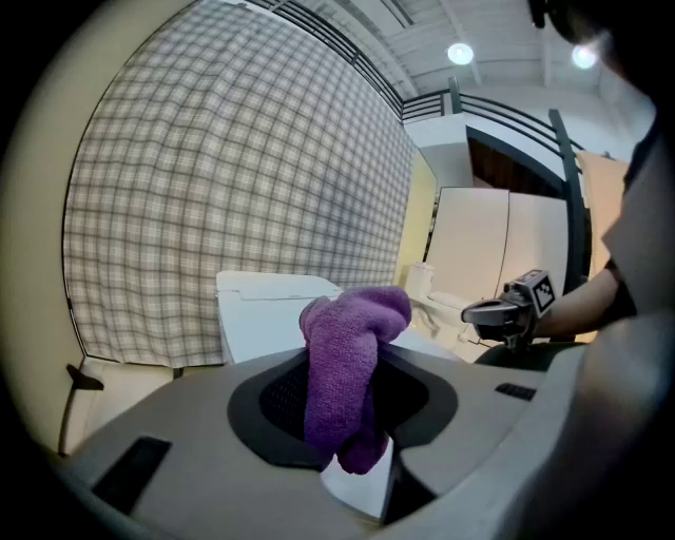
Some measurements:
[INFO] the toilet near 265,312 distance from viewpoint: 29.0 cm.
[INFO] the cloth near 343,369 distance from viewpoint: 8.1 cm.
[INFO] the spot at 243,280 distance from viewpoint: 40.5 cm.
